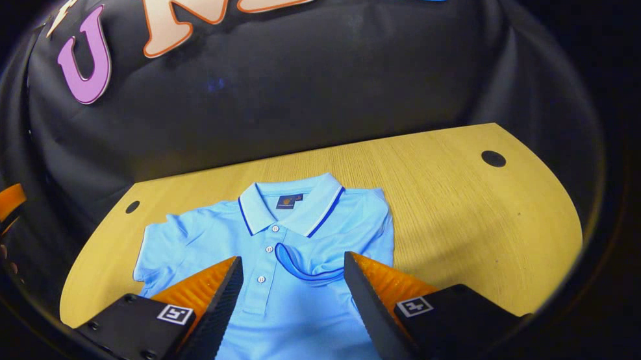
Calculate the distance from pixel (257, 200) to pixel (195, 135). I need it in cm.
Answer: 22.0
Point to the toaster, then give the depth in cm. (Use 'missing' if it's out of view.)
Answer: missing
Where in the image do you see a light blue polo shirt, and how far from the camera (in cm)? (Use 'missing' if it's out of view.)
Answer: (290, 327), 16.0 cm
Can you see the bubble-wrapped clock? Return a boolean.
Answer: False
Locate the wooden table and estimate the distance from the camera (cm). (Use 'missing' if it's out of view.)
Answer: (460, 224), 22.3 cm
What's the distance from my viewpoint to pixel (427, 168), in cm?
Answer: 32.1
